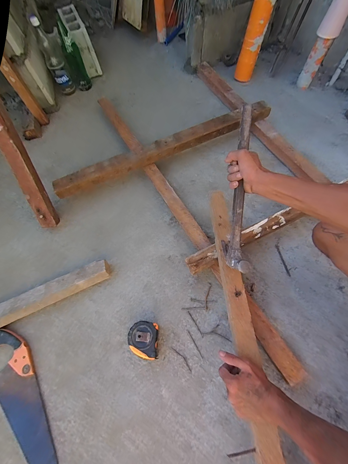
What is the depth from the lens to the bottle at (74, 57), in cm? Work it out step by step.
Opposite edges: (58, 16), (85, 90)
Real size parallel to the image plane ≈ 39.5 cm
Apparent size = √((85 - 58)² + (90 - 16)²) = 79 px
Focal length ≈ 200 px
Depth = focal length · real size / apparent size = 200 · 39.5 / 79 = 100.0 cm
